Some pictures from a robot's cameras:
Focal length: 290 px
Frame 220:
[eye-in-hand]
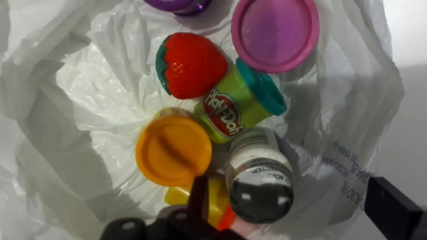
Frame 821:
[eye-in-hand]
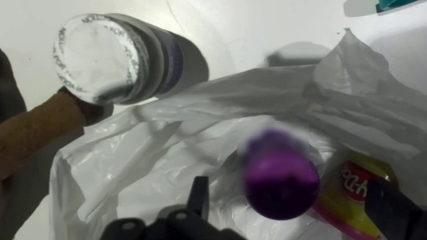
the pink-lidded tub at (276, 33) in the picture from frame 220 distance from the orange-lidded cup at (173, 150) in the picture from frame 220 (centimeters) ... 10.0
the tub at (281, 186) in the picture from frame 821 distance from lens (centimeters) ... 17.0
